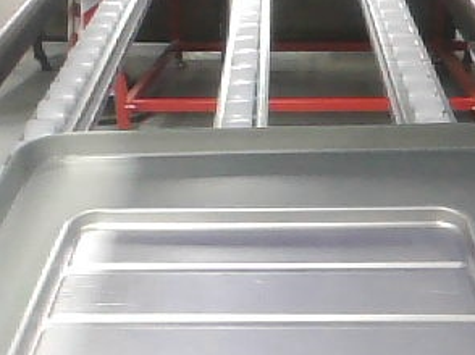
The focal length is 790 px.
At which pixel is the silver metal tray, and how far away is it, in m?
(149, 262), 0.440 m
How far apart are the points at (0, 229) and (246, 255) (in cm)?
15.1
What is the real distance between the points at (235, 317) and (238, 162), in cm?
17.0
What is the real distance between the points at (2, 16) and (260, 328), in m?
0.50
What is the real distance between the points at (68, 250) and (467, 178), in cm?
25.5
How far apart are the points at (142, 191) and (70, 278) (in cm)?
10.4
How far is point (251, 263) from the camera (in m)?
0.44
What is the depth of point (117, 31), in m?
0.81
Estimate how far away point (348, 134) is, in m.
0.55
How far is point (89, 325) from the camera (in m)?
0.40
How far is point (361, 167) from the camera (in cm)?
53.1
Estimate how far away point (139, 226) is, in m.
0.47
